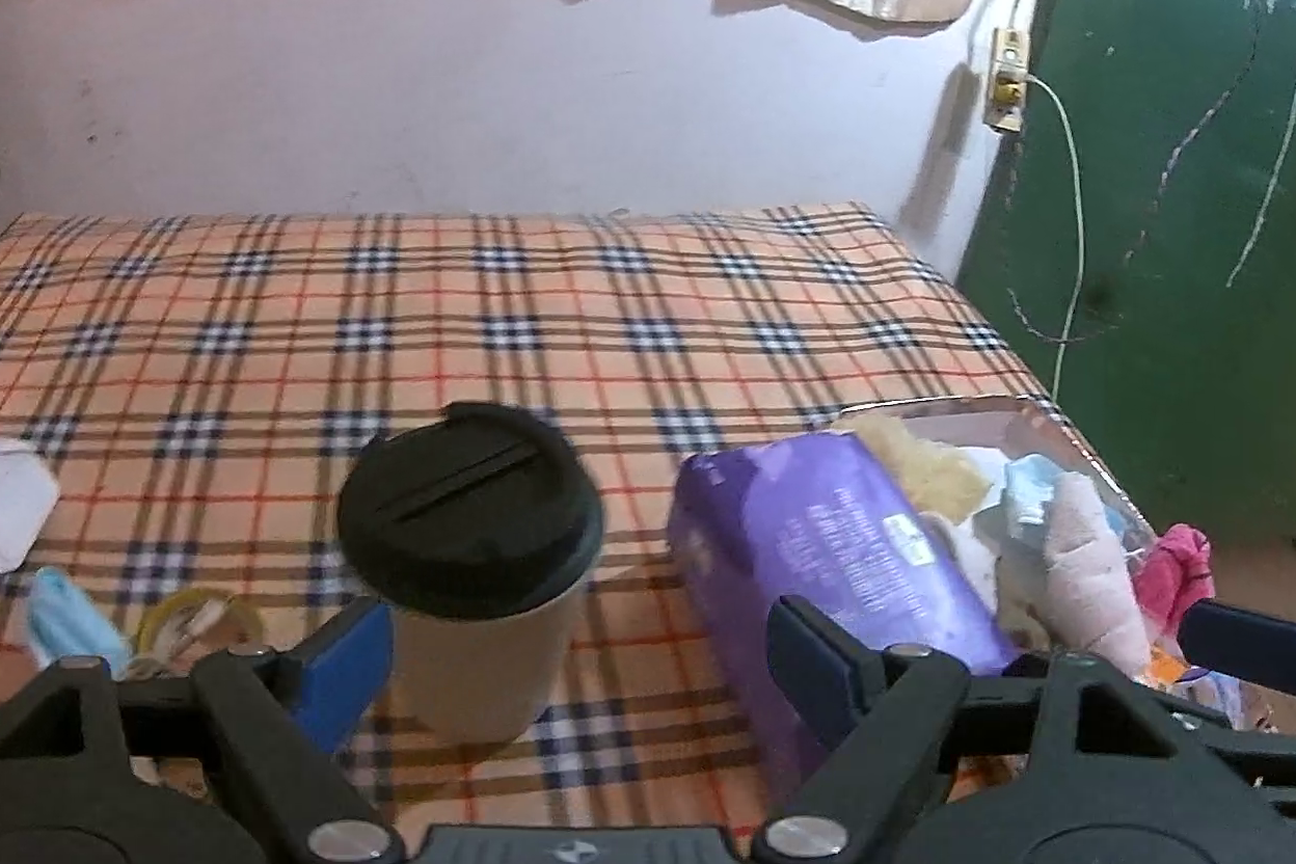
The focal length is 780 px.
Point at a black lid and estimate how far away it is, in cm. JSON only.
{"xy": [471, 513], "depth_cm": 22.9}
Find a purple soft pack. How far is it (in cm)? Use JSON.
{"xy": [806, 518], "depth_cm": 30.6}
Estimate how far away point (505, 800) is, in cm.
27.8
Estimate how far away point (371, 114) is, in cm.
97.1
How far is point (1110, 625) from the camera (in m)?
0.30
